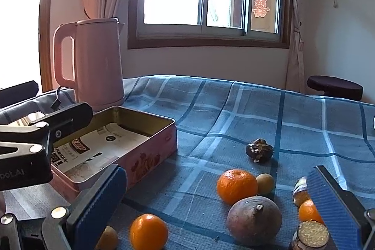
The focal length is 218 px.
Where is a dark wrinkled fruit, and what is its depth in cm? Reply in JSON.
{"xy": [259, 149], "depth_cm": 31.9}
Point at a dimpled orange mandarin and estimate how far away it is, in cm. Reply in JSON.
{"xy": [236, 185], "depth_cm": 22.5}
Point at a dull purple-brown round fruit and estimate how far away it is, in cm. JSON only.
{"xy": [254, 220], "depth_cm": 16.3}
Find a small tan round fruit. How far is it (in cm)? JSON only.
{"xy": [265, 183], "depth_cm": 24.7}
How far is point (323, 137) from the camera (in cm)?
40.5
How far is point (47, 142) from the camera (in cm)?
9.0
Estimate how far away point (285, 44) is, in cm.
232.6
